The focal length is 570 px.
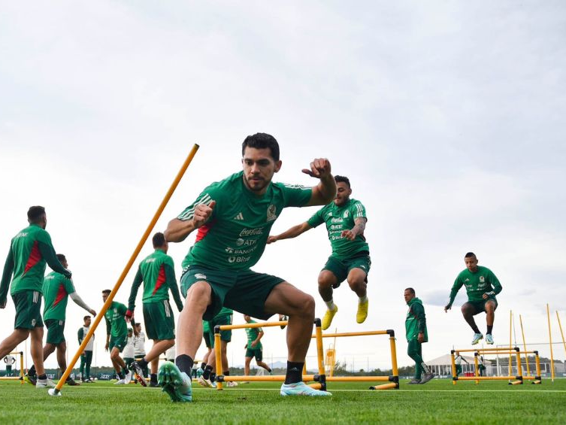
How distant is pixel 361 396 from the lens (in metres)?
5.51

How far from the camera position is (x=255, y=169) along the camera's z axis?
180 inches

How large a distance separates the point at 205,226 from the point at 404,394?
302cm

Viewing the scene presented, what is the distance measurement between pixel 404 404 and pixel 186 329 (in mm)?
1738

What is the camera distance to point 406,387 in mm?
10574

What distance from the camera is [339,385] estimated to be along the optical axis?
39.9 ft

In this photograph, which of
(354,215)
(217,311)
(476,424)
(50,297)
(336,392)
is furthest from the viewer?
(50,297)

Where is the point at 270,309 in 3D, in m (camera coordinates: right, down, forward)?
(-0.11, 0.85, 4.96)

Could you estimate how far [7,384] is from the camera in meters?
13.0

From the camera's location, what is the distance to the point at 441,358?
184ft

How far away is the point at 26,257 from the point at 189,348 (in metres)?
5.01

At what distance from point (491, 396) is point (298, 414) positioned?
3335 millimetres

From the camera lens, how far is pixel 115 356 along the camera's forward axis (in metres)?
14.9

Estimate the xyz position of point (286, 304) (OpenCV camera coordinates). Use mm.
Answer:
(32, 799, 4954)

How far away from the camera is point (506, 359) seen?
123 feet

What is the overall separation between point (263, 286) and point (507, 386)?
9218mm

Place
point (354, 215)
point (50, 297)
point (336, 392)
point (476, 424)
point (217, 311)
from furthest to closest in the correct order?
point (50, 297) → point (354, 215) → point (336, 392) → point (217, 311) → point (476, 424)

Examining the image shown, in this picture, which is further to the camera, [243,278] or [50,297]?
[50,297]

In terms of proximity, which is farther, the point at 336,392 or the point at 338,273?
the point at 338,273

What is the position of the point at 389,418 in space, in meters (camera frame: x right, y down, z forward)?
(0.57, 1.11, 3.07)

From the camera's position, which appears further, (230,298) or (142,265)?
(142,265)

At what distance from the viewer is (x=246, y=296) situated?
4.92 m

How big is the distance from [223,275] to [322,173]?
1185mm
